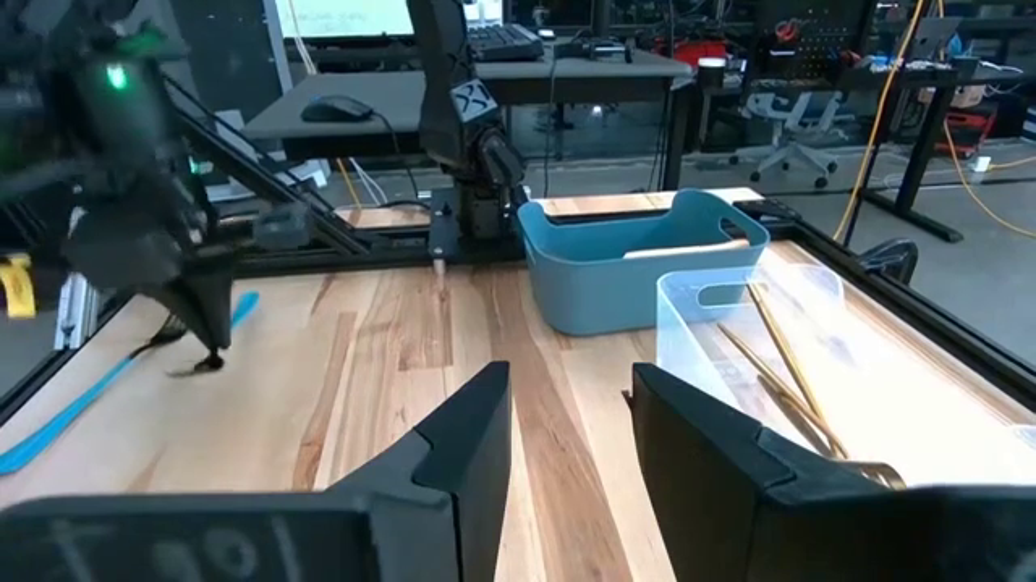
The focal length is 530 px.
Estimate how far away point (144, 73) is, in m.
0.312
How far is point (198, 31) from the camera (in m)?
1.549
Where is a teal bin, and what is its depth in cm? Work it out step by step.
Position in the image: (591, 285)
Opposite edges: (529, 271), (762, 251)
Apparent size = √((762 − 529)² + (271 − 251)²) = 234 px
Physical size ≈ 19.5 cm
Distance from the camera = focal length × physical size / apparent size = 530 × 19.5 / 234 = 44.2 cm
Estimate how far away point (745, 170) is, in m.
3.429
